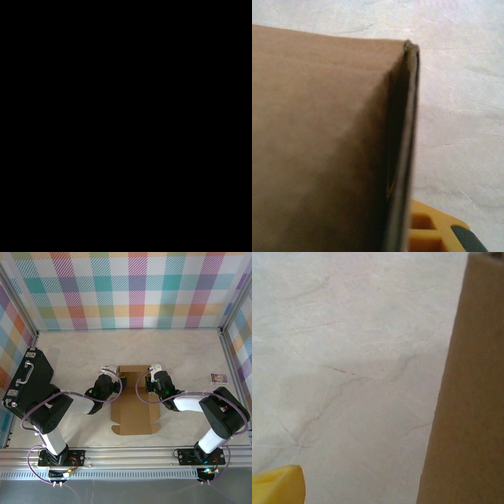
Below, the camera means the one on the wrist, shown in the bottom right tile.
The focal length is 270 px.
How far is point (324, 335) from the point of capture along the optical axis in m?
0.241

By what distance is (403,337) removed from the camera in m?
0.252

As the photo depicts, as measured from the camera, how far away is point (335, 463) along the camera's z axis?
0.553 feet

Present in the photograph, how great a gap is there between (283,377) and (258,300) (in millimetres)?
102

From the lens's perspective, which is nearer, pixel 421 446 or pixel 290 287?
pixel 421 446

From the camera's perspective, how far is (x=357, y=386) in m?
0.209

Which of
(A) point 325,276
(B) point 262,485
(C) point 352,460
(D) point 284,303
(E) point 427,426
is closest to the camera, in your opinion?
(B) point 262,485

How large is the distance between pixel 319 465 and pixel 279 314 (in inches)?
6.01

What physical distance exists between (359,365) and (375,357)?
16 mm

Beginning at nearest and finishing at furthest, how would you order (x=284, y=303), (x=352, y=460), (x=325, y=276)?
1. (x=352, y=460)
2. (x=284, y=303)
3. (x=325, y=276)

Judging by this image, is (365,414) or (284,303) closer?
(365,414)

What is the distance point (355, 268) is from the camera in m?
0.322

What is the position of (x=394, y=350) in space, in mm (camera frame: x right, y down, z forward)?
(14, -25, 239)

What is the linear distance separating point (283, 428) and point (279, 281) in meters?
0.177

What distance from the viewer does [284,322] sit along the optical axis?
0.810 feet

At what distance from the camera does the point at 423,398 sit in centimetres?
20.8

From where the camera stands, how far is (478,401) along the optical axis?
0.062 metres

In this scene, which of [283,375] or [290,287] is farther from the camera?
[290,287]

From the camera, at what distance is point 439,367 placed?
232 millimetres

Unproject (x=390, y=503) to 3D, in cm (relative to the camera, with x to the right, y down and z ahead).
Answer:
(0.7, 7.3, 15.6)

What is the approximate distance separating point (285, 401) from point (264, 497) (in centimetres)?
12.9

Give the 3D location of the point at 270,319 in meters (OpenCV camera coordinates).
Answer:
(-0.097, -0.052, 0.247)
